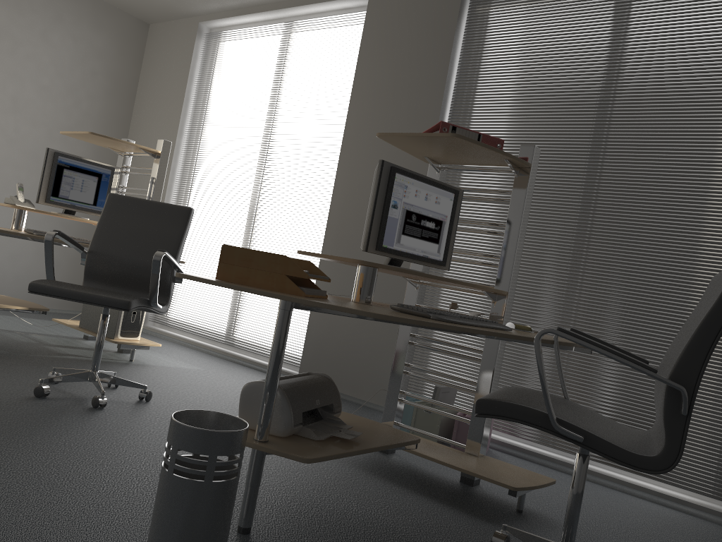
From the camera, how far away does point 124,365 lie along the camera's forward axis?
13.4 feet

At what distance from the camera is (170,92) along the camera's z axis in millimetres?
5979

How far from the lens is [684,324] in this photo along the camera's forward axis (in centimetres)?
201

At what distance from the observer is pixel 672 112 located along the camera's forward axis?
11.1 feet

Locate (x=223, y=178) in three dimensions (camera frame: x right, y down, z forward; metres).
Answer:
(-1.25, -0.84, 5.66)

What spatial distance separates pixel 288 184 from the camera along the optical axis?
5170 mm

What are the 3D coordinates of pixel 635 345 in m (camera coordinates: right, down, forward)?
(1.47, 0.40, 3.35)

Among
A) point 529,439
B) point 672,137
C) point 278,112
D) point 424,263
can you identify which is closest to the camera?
point 424,263

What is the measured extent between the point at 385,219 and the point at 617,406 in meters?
1.79

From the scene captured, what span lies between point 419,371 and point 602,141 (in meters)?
1.80

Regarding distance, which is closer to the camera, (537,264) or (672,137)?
(672,137)

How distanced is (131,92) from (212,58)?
99 cm

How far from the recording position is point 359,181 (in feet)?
14.7

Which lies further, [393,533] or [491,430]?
[491,430]

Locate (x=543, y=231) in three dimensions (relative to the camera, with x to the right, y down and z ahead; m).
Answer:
(1.09, -0.23, 3.72)

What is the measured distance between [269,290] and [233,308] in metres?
3.35

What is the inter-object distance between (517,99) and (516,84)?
0.10m

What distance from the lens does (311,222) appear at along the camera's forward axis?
16.3 feet

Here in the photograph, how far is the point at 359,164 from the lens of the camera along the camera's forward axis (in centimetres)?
451

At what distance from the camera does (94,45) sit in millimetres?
5915

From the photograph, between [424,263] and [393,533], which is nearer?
[393,533]

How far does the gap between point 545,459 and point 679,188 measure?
1633mm

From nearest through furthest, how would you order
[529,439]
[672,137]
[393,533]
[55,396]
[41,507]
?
1. [41,507]
2. [393,533]
3. [55,396]
4. [672,137]
5. [529,439]
